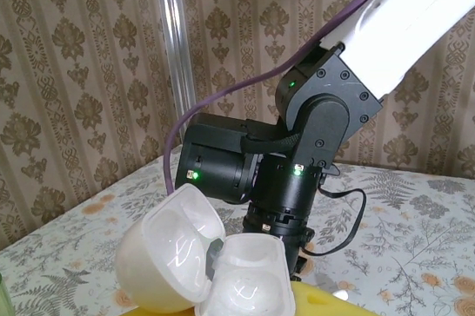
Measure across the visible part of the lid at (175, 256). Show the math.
Real size ≈ 2.1 cm
Opposite edges: (143, 217), (206, 295)
Size in pixels = √((206 - 143)² + (295 - 217)²) = 100 px
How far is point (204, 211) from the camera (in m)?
0.099
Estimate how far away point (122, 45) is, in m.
0.722
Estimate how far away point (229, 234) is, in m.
0.534
